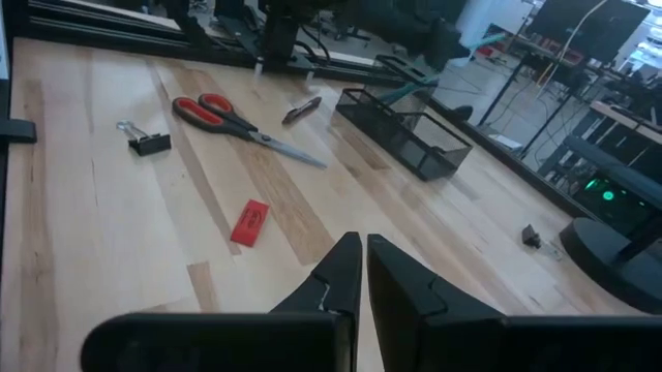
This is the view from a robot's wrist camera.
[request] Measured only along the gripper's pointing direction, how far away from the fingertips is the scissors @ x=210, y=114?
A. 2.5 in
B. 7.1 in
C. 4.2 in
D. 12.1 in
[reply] D
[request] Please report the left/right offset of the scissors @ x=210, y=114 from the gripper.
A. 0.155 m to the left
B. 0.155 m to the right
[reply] A
